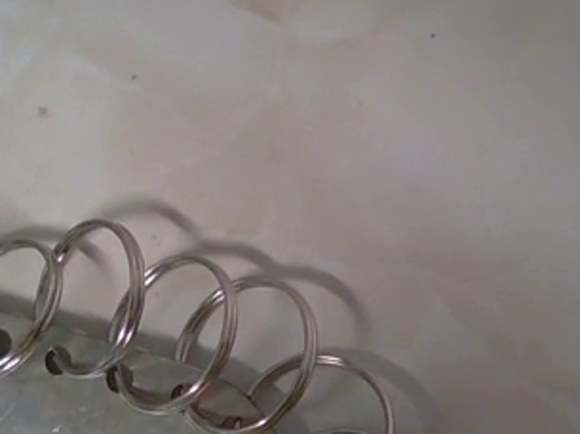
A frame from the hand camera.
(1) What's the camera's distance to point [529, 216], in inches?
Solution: Somewhere near 4.1 in.
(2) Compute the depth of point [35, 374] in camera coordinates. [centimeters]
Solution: Somewhere near 11.6 cm.
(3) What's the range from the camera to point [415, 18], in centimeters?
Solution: That's 11.5 cm.
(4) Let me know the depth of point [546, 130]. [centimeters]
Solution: It's 10.7 cm away.
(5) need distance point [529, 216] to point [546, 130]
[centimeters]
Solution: The distance is about 1.3 cm.
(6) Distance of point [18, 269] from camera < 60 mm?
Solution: No
